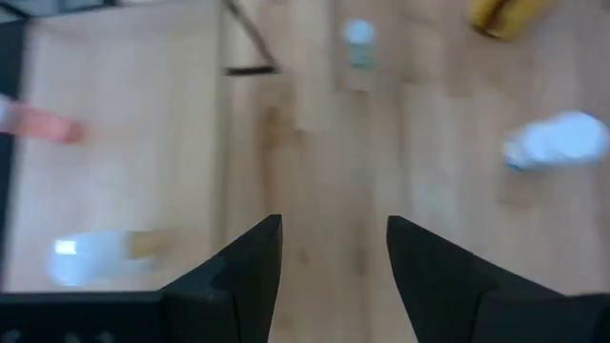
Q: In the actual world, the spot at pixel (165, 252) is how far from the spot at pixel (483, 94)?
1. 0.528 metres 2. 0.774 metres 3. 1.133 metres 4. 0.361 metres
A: 4
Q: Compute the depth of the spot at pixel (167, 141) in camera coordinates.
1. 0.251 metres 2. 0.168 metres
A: 1
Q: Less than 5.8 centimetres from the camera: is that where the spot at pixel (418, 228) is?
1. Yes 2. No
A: 2
